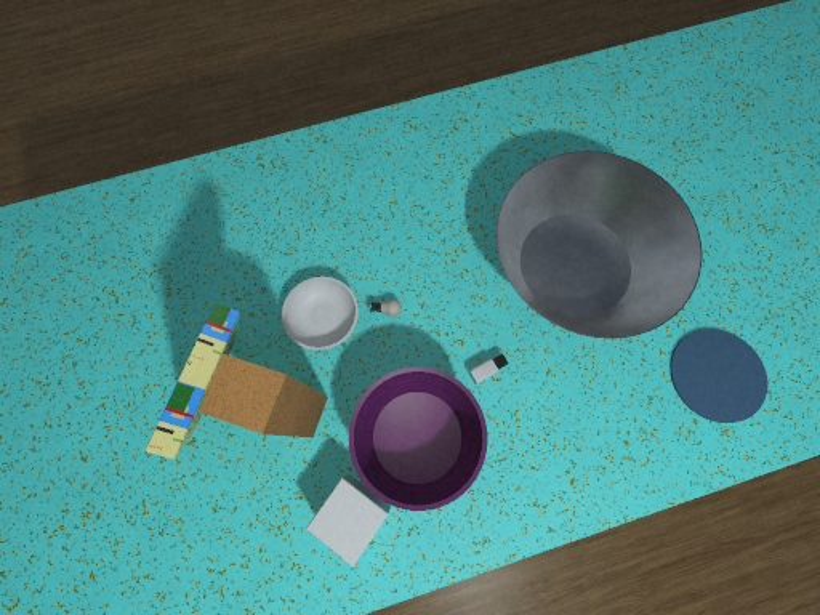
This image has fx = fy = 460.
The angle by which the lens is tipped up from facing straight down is 17 degrees.
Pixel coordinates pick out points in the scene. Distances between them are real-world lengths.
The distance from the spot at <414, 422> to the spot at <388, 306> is 12 cm.
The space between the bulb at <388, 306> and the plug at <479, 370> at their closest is 10 cm.
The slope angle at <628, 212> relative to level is 58 degrees.
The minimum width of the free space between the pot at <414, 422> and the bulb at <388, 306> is 8 cm.
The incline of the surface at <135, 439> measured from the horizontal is 0 degrees.
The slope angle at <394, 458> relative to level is 0 degrees.
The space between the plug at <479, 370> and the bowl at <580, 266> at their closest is 6 cm.
